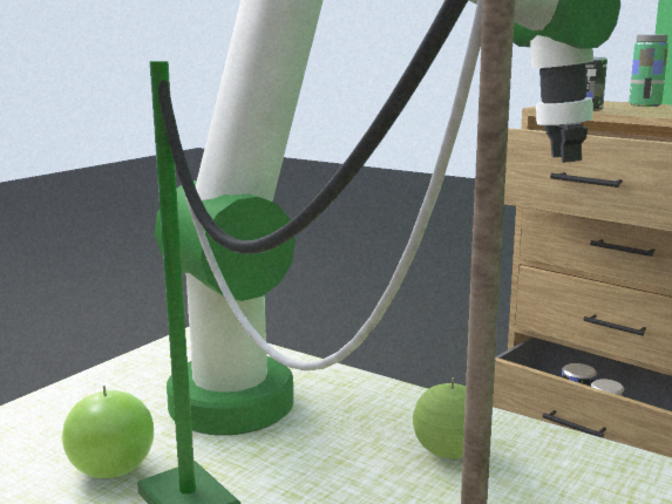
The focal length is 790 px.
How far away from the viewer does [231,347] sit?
0.77 metres

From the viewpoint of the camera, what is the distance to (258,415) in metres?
0.76

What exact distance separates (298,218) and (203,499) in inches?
12.07

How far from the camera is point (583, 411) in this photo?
1.59 m

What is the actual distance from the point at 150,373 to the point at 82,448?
9.66 inches

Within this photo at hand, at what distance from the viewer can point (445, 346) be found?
8.672 ft

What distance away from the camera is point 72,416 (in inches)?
26.50

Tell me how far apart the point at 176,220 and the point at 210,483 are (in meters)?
0.23

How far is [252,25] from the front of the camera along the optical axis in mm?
720

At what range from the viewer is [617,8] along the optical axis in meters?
0.97

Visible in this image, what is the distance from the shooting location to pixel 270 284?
2.464 ft

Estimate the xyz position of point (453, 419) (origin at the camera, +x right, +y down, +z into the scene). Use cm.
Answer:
(10.3, 14.6, 68.9)

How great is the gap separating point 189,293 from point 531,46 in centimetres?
54.6

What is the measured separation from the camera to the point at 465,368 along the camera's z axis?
97.27 inches

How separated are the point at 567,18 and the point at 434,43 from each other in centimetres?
66.7

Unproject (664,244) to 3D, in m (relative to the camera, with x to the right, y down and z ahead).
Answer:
(0.653, -0.015, 1.569)

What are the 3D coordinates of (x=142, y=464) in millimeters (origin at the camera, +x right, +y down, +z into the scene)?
(-176, 193, 713)

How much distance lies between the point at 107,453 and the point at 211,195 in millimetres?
246
